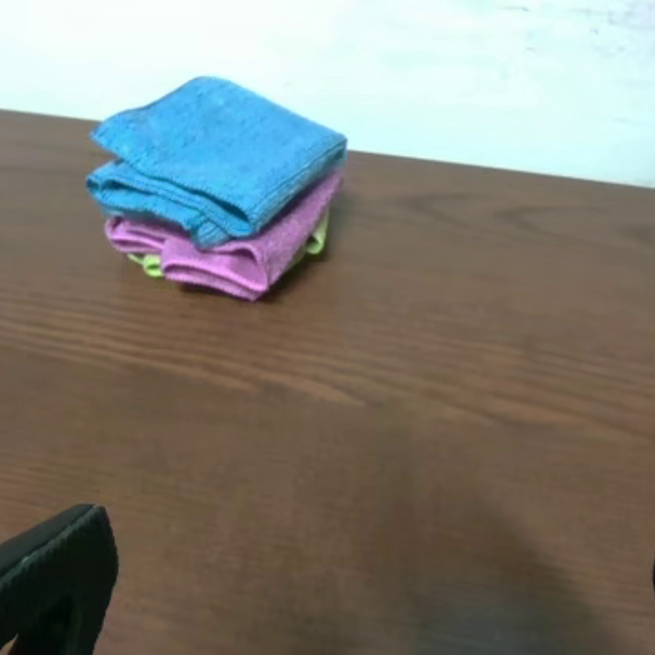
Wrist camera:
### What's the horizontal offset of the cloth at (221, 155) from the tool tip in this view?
0.102 m left.

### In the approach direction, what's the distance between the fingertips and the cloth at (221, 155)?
Roughly 0.315 m.

